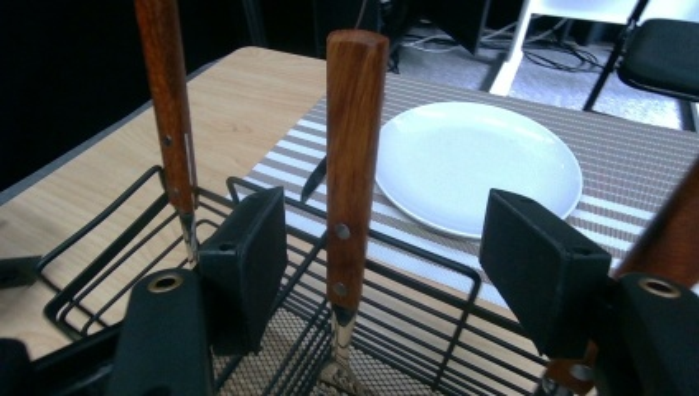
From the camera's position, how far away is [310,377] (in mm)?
229

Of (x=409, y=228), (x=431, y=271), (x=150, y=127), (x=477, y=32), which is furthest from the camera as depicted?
(x=477, y=32)

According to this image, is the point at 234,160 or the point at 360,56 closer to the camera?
the point at 360,56

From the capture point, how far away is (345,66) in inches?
3.77

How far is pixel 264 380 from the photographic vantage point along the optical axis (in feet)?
0.766

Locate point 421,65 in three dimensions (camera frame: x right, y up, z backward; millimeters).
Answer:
(357, 653, -1765)

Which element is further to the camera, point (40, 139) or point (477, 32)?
point (477, 32)

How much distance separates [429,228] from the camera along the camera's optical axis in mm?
321

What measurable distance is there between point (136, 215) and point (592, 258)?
38.0 cm

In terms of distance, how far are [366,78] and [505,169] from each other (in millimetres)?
311

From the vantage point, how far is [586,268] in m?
0.066

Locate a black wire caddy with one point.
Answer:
(124, 248)

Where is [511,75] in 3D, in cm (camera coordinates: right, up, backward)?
(74.6, 56.1, -163.3)

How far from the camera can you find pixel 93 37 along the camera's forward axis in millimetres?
1050

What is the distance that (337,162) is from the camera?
0.111m

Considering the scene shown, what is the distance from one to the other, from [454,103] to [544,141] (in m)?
0.108

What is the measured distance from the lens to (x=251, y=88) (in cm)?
50.5

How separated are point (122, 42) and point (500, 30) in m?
1.773

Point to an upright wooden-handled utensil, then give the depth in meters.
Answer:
(353, 165), 0.110 meters
